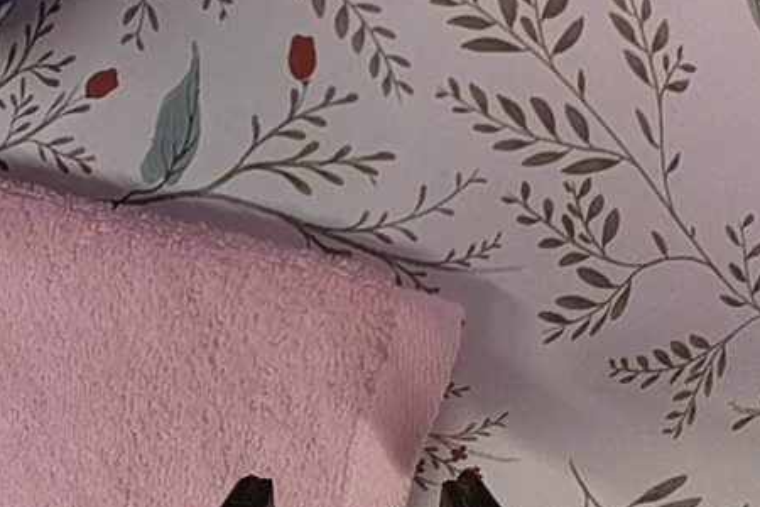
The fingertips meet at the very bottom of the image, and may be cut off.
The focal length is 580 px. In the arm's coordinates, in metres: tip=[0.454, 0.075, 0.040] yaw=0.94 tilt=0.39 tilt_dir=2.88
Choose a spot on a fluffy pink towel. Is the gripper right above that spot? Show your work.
Fluffy pink towel: pixel (51, 377)
Where the gripper would land: (374, 428)
Error right in the picture ≈ -0.084 m
Error up in the picture ≈ 0.007 m
Picture right, in the arm's axes = (cos(yaw), sin(yaw)) = (cos(0.94), sin(0.94)) = (0.590, 0.808)
Picture up, in the arm's axes = (-sin(yaw), cos(yaw)) = (-0.808, 0.590)
Move = error right * picture right + error up * picture up = -0.084 * (0.590, 0.808) + 0.007 * (-0.808, 0.590) = (-0.055, -0.064) m
New position = tip + move = (0.454, 0.075) + (-0.055, -0.064) = (0.399, 0.011) m
Length of the move = sqrt((-0.055)^2 + (-0.064)^2) = 0.084 m
Lined up (within 0.02 m)? 0.084 >= 0.02, so no
